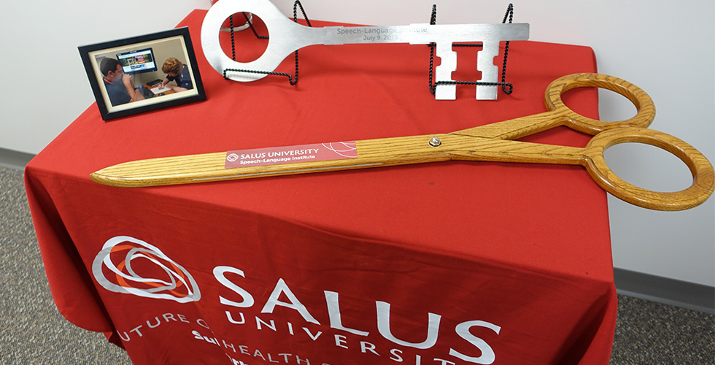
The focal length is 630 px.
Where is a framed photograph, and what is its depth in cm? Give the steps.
Pixel: (142, 72)
Edge pixels: (90, 78), (198, 68)
Size in pixels = √((198 − 90)² + (78 − 68)²) = 108 px
Actual size ≈ 18.7 cm
Distance from the camera = focal length × actual size ÷ size in pixels = 630 × 18.7 ÷ 108 = 109.1 cm
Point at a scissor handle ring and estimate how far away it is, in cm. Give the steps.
Pixel: (601, 83)
Edge pixels: (544, 95), (654, 108)
Size in pixels = √((654 − 544)² + (108 − 95)²) = 111 px
Actual size ≈ 18.4 cm
Distance from the camera = focal length × actual size ÷ size in pixels = 630 × 18.4 ÷ 111 = 104.4 cm
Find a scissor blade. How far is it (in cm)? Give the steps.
Pixel: (268, 161)
Edge pixels: (90, 176), (446, 150)
Size in pixels = √((446 − 90)² + (176 − 150)²) = 357 px
Actual size ≈ 55.3 cm
Distance from the camera = focal length × actual size ÷ size in pixels = 630 × 55.3 ÷ 357 = 97.6 cm
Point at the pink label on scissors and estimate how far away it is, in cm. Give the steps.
Pixel: (292, 155)
Edge pixels: (226, 159), (356, 149)
Size in pixels = √((356 − 226)² + (159 − 149)²) = 130 px
Actual size ≈ 20.5 cm
Distance from the camera = focal length × actual size ÷ size in pixels = 630 × 20.5 ÷ 130 = 99.3 cm
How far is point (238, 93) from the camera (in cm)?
115.8
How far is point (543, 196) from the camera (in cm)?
93.1
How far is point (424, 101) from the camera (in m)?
1.120
